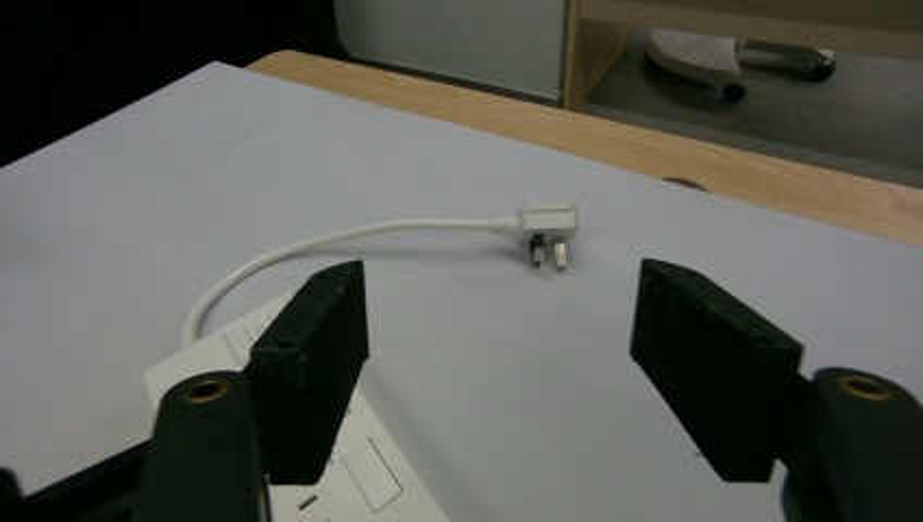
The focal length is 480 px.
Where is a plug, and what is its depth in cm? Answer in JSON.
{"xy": [547, 229], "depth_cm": 28.4}
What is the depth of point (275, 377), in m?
0.069
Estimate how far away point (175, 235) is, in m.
0.350
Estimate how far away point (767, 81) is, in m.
1.562
